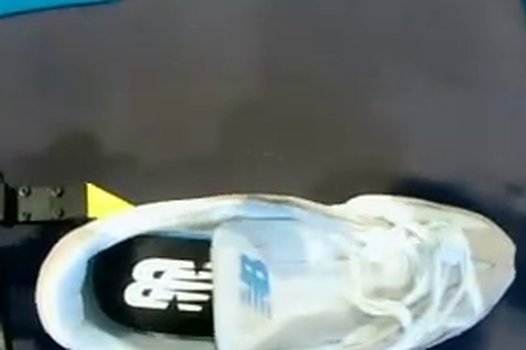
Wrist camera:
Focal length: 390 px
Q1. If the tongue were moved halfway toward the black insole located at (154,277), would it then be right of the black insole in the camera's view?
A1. Yes.

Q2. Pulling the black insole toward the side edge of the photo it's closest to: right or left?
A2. Left.

